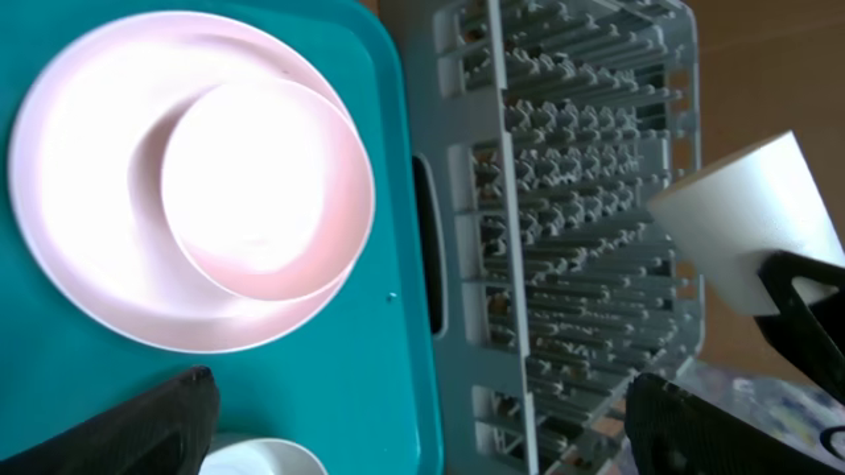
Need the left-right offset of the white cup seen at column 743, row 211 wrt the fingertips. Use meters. It comes to 0.164 m to the right.
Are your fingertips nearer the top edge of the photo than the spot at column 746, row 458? Yes.
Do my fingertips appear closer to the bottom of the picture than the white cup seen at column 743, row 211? Yes.
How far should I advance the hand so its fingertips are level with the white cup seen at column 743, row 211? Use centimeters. Approximately 13.0 cm.
